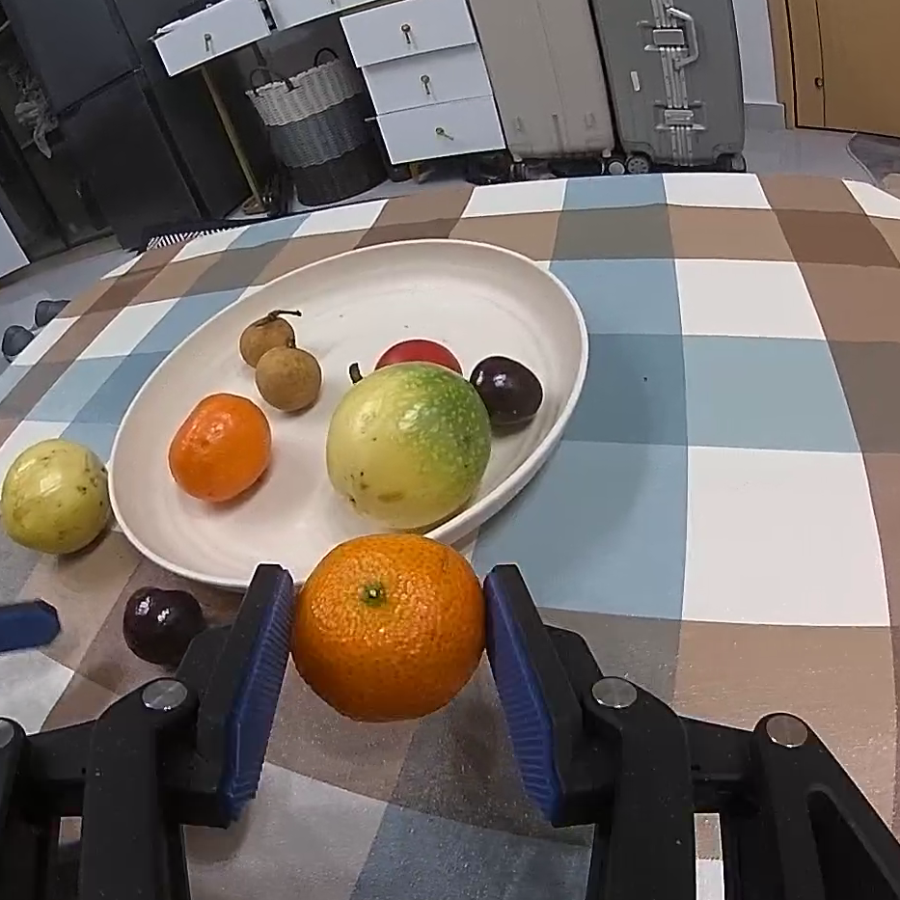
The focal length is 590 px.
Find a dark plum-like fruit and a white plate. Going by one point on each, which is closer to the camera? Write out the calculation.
Dark plum-like fruit: at (504, 384), depth ≈ 19.5 cm
White plate: at (473, 296), depth ≈ 27.0 cm
Comparison: 19.5 < 27.0
Answer: dark plum-like fruit
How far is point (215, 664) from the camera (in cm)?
8.9
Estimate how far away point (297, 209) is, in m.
1.821
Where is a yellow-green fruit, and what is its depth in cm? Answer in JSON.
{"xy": [55, 505], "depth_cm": 21.1}
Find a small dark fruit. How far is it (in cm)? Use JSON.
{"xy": [162, 623], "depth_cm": 17.0}
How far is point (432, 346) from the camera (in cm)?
21.5
